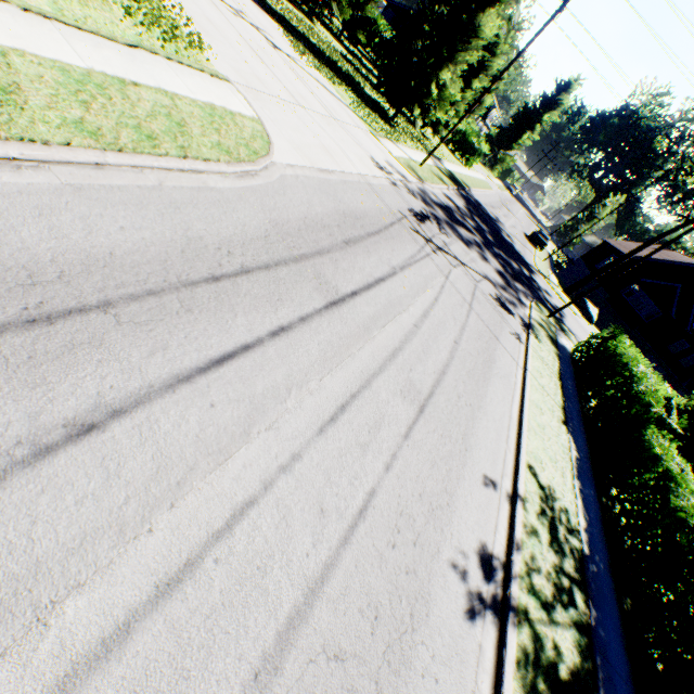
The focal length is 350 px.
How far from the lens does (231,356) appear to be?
15.0ft

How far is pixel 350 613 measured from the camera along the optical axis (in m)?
3.73

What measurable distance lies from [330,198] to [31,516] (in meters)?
8.96

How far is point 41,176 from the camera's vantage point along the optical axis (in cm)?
425

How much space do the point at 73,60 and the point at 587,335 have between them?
1292 inches

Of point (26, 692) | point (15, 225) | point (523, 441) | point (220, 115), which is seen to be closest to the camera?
point (26, 692)

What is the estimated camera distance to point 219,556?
324cm

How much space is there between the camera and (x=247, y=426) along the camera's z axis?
164 inches

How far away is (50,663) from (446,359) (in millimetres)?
8017

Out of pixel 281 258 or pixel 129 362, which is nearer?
pixel 129 362

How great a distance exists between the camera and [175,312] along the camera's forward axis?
173 inches

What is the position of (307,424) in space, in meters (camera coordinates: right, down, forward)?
(-0.54, 1.06, 4.75)

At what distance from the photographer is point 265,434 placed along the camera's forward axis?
425 cm

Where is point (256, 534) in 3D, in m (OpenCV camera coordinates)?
(-0.93, 1.92, 3.56)

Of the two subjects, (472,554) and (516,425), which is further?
(516,425)

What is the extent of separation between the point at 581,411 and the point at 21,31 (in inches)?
719

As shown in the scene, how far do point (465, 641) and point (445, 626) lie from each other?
0.40 meters

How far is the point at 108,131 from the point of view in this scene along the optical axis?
5.27 m

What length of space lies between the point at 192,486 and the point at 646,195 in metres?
106

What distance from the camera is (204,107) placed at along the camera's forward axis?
25.0 feet

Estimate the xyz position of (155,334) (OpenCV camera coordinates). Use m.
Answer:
(-2.23, -0.15, 4.05)

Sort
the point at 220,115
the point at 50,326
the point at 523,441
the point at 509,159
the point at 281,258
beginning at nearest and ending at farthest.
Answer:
1. the point at 50,326
2. the point at 281,258
3. the point at 220,115
4. the point at 523,441
5. the point at 509,159

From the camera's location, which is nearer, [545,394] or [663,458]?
[663,458]
